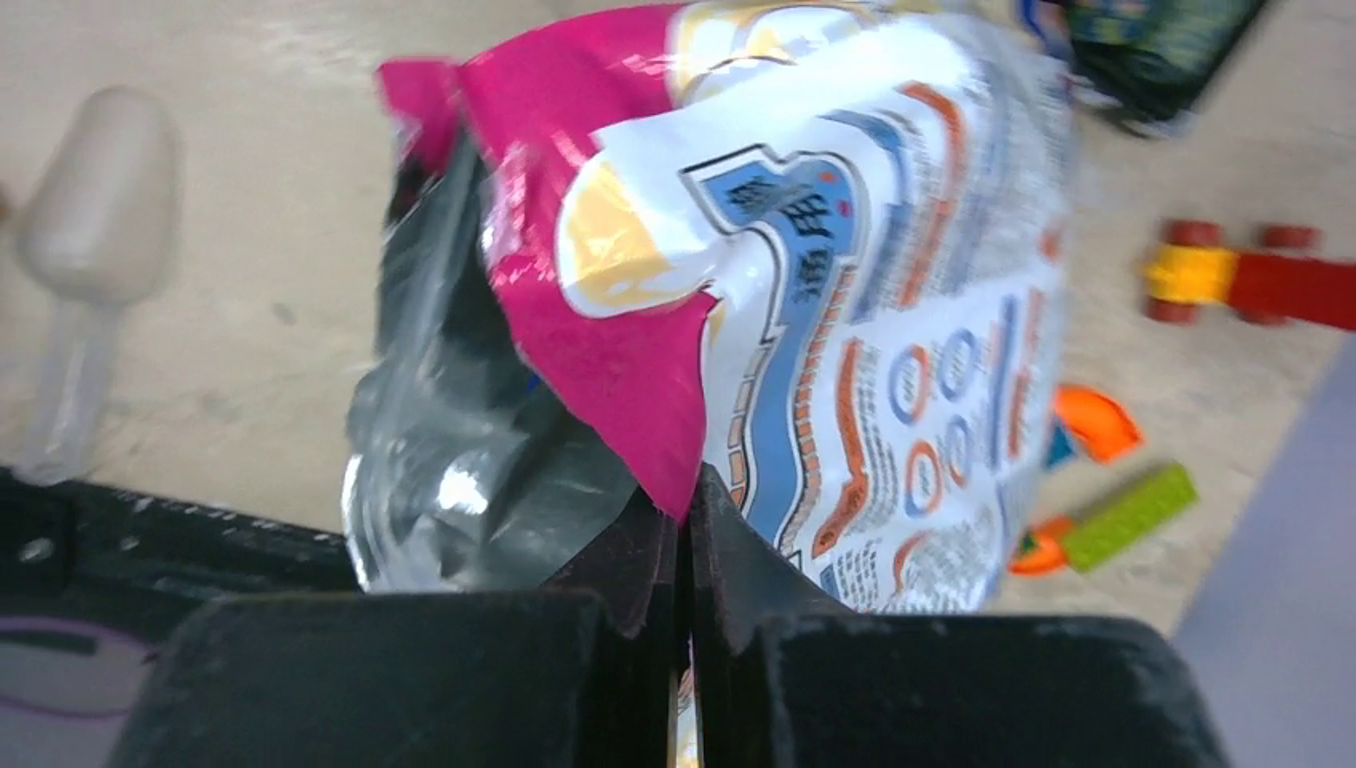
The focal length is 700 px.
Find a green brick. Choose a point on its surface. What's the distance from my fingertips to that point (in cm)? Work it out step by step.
Where the fingertips would meet: at (682, 517), depth: about 14.8 cm
Green brick: at (1150, 503), depth: about 47.0 cm
Forward = object depth - fingertip depth = 47.0 - 14.8 = 32.2 cm
Right of the fingertips: about 31.6 cm
Down from the fingertips: about 4.8 cm
Total distance = sqrt(forward^2 + right^2 + down^2) = sqrt(32.2^2 + 31.6^2 + 4.8^2) = 45.4 cm
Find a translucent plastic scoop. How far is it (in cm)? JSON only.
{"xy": [101, 216], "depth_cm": 38.4}
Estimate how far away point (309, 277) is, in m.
0.40
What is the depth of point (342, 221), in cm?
39.5
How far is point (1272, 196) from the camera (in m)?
0.43
